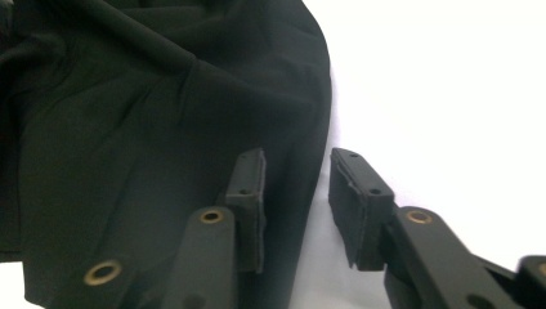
Q1. How far away does point (321, 28) sit from the point where this was shot?
A1. Roughly 183 millimetres

Q2. Is point (175, 191) set back farther from the camera than point (141, 27)?
A2. No

Q3. How far away does point (153, 19) sit from the point where this was shot?
A3. Roughly 180 millimetres

Q4. What's the depth to point (171, 236)?
A4. Roughly 117 millimetres

Q5. Has point (137, 31) got more than 70 millimetres of space between it and the camera?
A5. Yes

Q6. dist point (171, 236) to point (137, 31)?
A6. Roughly 127 millimetres

Q7. Compute the depth of point (86, 174) in camera coordinates.
A7. Roughly 132 millimetres

